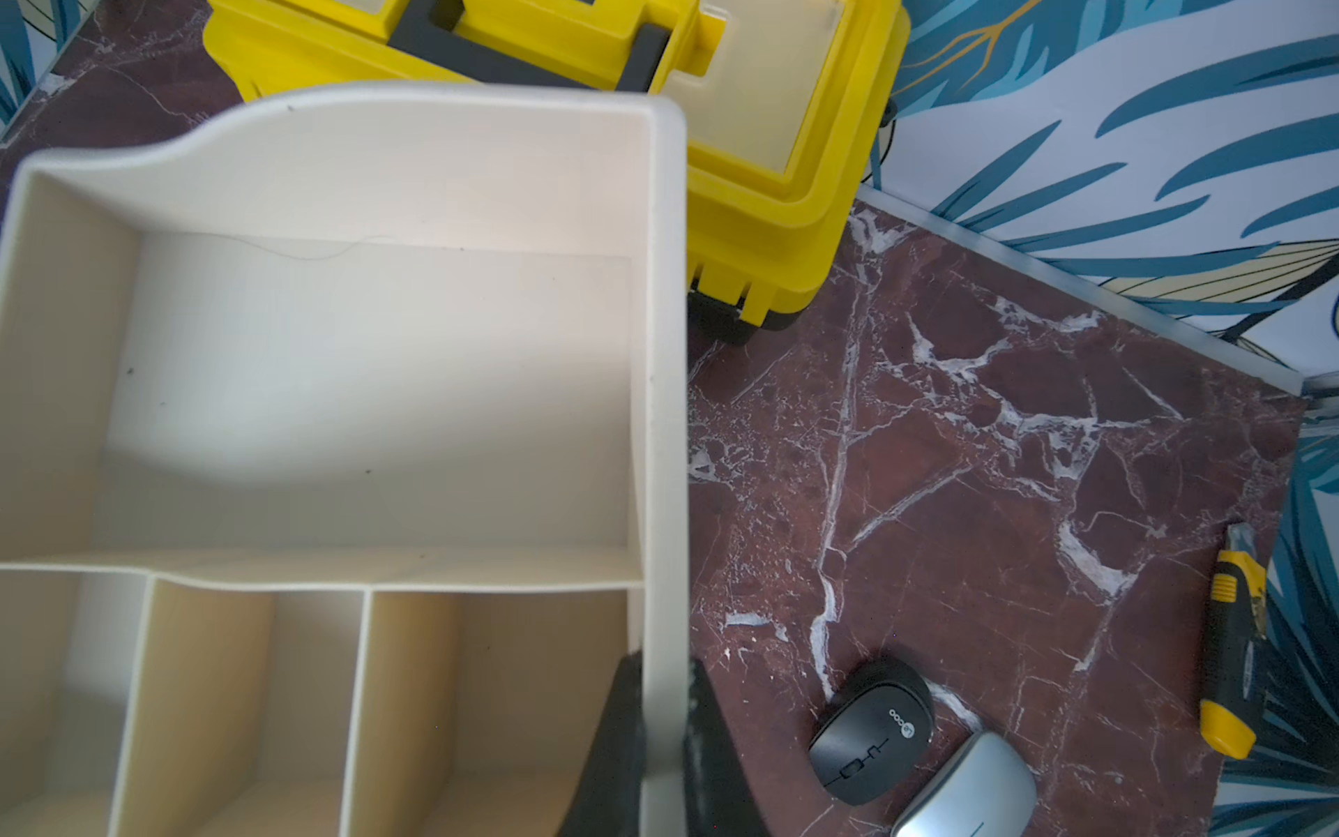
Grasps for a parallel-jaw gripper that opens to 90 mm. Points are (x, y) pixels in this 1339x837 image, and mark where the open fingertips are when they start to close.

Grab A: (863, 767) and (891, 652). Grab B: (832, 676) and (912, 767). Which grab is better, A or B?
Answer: B

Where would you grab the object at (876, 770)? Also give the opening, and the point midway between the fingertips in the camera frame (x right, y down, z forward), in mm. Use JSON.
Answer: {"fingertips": [[797, 708], [889, 804]], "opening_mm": 88, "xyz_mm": [136, 235, 344]}

